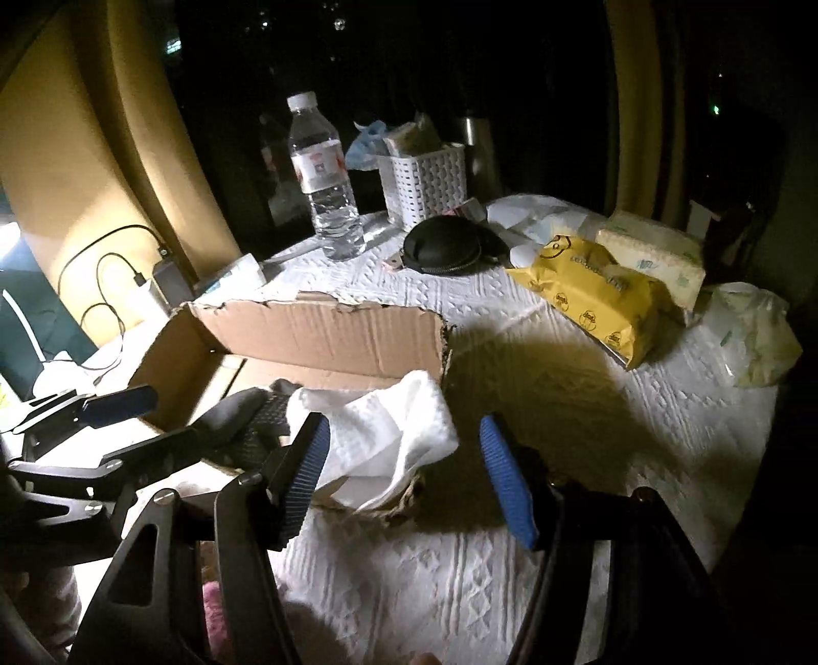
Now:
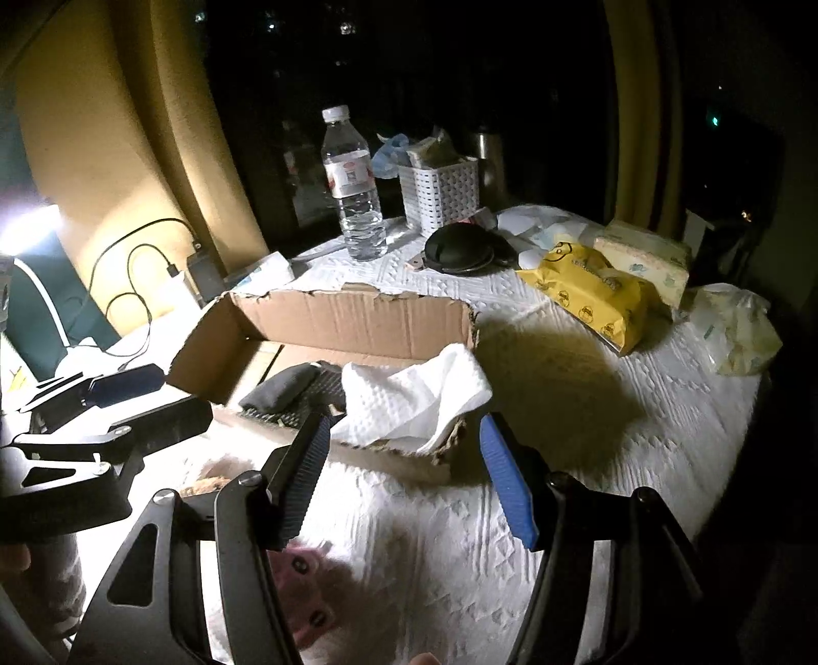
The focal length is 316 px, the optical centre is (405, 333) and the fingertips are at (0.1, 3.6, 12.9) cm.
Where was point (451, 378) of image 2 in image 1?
[415, 411]
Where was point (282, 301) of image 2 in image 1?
[239, 312]
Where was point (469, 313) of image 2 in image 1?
[441, 327]
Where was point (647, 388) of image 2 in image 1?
[657, 407]
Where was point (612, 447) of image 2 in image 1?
[616, 484]
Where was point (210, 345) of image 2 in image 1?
[171, 360]
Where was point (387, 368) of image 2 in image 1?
[347, 392]
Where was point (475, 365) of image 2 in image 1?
[440, 402]
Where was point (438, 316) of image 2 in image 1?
[407, 329]
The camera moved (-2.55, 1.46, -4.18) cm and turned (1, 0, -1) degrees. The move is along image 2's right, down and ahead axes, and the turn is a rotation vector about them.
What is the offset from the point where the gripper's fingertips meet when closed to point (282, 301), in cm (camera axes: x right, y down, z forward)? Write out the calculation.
Same point in image 1: (239, 312)
Lens distortion: too large to triangulate
Depth ≈ 29.0 cm
Right of the camera ≈ -11.9 cm
Down from the camera ≈ -3.2 cm
From the fingertips = (right, down, depth) - fingertips = (-11.9, -3.2, 29.0) - (0.1, 3.6, 12.9) = (-12.0, -6.8, 16.1) cm
Between the fingers? no
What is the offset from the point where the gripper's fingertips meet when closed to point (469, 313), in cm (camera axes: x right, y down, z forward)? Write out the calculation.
Same point in image 1: (441, 327)
Lens distortion: small
Without the rotation = (441, 327) rotated by (-1, 0, 1) degrees = (441, 333)
Shift in x = 441 - 469 = -28 px
Pixels from centre = 441 - 405 = 36 px
Depth = (focal length * move right - pixels from centre * move ahead) / shift = (316 * (-2.55) - 36 * (-4.18)) / (-28) = (-805.8 - (-150.48)) / (-28) = -655.32 / (-28) = 23.4 cm
Right of the camera = (x - centre x) * depth / focal length = (469 - 405) * 23.4 / 316 = 4.7 cm
Down from the camera = (y - centre y) * depth / focal length = (313 - 333) * 23.4 / 316 = -1.5 cm
From the fingertips = (right, down, depth) - fingertips = (4.7, -1.5, 23.4) - (0.1, 3.6, 12.9) = (4.6, -5.1, 10.5) cm
Between the fingers? no
